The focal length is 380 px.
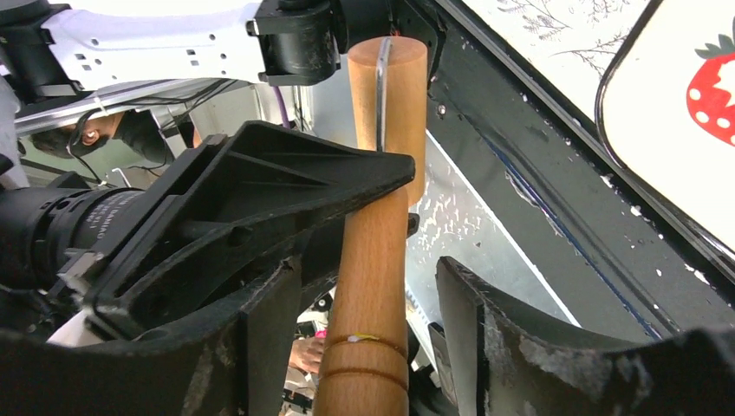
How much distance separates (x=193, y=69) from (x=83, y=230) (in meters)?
0.253

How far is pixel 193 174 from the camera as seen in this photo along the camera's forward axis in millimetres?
161

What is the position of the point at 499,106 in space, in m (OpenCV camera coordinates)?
(0.110, -0.091, 0.319)

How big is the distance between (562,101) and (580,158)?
0.138ft

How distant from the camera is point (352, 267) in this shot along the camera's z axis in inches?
5.41

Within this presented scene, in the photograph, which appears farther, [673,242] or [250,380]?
[673,242]

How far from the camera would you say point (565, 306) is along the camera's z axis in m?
0.331

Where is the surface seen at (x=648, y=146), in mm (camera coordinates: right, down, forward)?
(164, -39, 219)

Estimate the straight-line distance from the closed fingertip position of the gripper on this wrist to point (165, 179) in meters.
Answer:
0.091

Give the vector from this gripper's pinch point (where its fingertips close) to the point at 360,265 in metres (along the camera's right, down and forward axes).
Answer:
(-0.003, 0.001, -0.013)

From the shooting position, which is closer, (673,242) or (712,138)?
(712,138)

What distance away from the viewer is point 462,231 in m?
0.446

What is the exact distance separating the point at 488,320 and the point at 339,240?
0.375 ft

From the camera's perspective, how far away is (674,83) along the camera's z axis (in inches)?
7.72

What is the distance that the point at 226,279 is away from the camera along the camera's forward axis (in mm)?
137

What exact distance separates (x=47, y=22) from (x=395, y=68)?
0.356 meters

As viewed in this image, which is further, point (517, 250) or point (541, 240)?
point (517, 250)

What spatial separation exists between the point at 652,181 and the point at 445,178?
23.0cm

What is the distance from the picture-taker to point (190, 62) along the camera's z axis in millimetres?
355

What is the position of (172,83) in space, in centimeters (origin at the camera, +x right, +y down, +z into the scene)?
(-34.9, -22.6, 65.3)

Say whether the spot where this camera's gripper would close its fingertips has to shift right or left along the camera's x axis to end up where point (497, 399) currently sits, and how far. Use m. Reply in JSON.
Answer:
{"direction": "right", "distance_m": 0.026}

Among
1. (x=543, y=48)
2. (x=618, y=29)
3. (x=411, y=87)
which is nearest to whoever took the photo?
(x=411, y=87)

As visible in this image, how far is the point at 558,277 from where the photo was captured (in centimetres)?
32.6

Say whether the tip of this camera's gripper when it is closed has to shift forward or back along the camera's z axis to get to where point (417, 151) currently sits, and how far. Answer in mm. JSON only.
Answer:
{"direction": "forward", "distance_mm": 58}

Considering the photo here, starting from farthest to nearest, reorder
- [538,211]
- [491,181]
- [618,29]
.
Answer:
1. [491,181]
2. [538,211]
3. [618,29]

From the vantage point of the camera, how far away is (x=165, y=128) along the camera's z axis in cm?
72.3

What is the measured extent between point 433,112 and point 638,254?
0.774 feet
